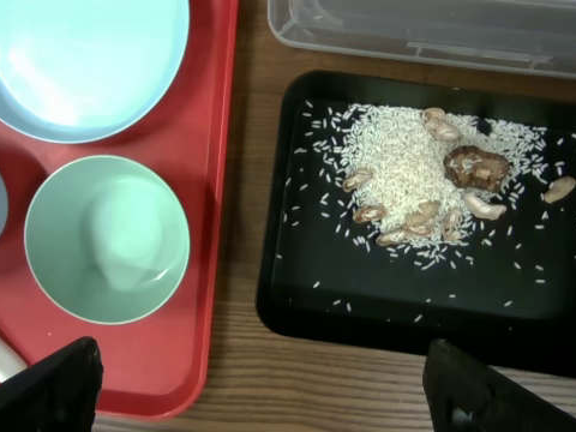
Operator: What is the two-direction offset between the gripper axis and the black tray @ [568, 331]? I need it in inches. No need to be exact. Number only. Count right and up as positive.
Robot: (9, -5)
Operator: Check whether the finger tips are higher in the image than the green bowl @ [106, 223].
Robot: no
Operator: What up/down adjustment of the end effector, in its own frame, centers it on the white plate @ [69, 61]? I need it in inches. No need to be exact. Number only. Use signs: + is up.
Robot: 2
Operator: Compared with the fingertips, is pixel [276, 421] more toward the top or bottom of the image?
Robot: bottom
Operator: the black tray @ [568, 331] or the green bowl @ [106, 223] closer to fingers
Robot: green bowl
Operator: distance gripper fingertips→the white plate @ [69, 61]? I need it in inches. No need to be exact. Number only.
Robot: 12
